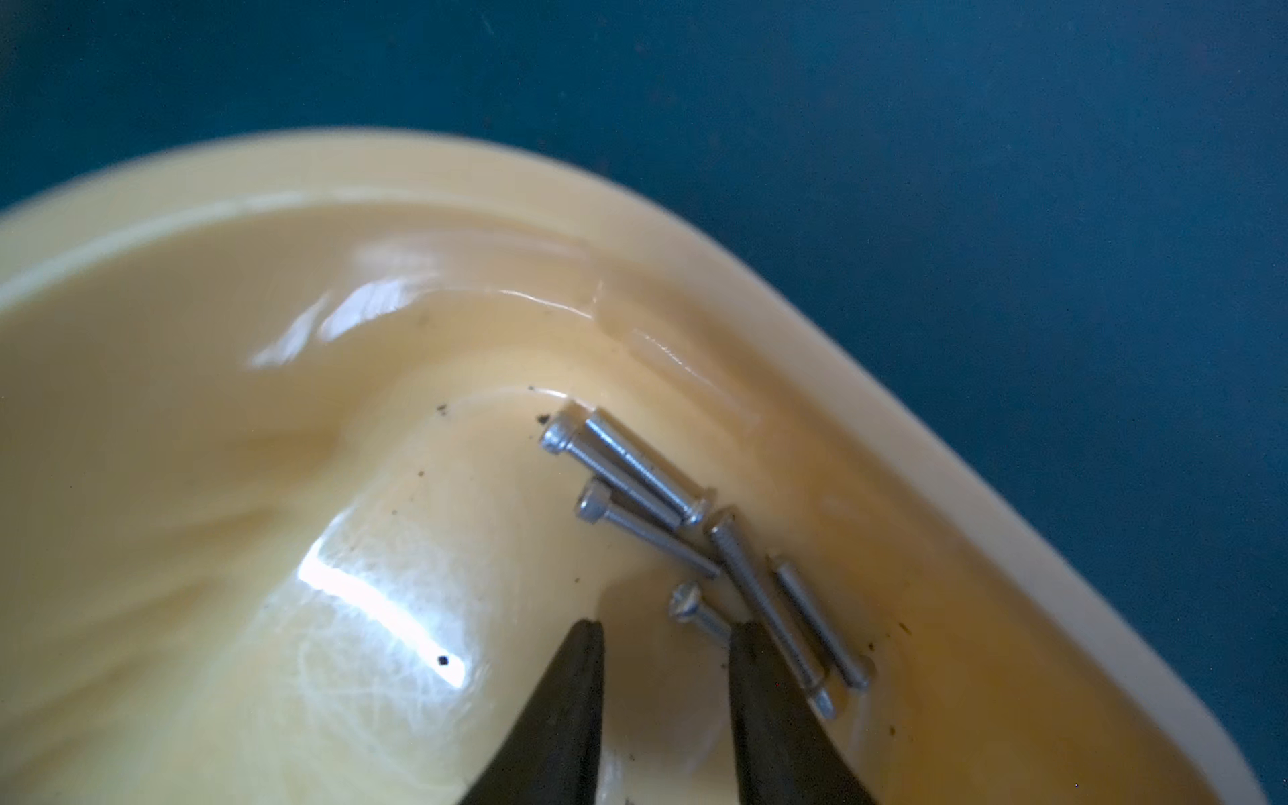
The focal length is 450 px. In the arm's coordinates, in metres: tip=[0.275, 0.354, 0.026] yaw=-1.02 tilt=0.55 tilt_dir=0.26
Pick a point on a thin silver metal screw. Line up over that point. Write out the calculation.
Thin silver metal screw: at (856, 669)
Going straight down, the gripper lands at: (644, 640)
Error right in the image ~ 0.051 m
Error up in the image ~ -0.008 m
Image right, in the arm's axes = (cos(yaw), sin(yaw)) = (cos(-1.02), sin(-1.02)) = (0.523, -0.852)
Image up, in the arm's axes = (-sin(yaw), cos(yaw)) = (0.852, 0.523)
Move = error right * image right + error up * image up = 0.051 * (0.523, -0.852) + (-0.008) * (0.852, 0.523) = (0.020, -0.048) m
Goal = tip + move = (0.275, 0.354) + (0.020, -0.048) = (0.295, 0.306) m
Length of the move = sqrt(0.020**2 + (-0.048)**2) = 0.052 m
Lined up already (within 0.02 m)? 0.052 >= 0.02, so no
